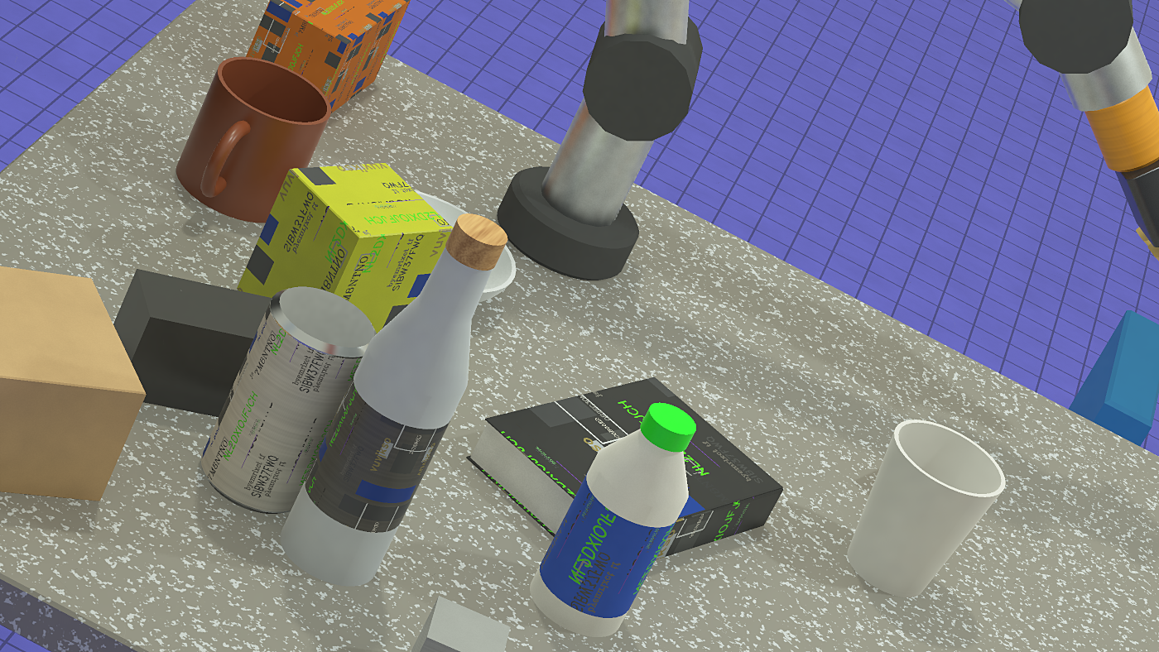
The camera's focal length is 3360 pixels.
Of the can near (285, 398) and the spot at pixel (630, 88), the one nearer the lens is the can near (285, 398).
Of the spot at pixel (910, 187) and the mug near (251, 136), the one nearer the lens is the mug near (251, 136).
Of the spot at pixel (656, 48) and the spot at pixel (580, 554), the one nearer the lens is the spot at pixel (580, 554).
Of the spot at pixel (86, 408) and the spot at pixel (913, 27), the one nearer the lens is the spot at pixel (86, 408).
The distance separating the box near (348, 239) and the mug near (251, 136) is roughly 16 cm.
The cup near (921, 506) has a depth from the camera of 214 cm.
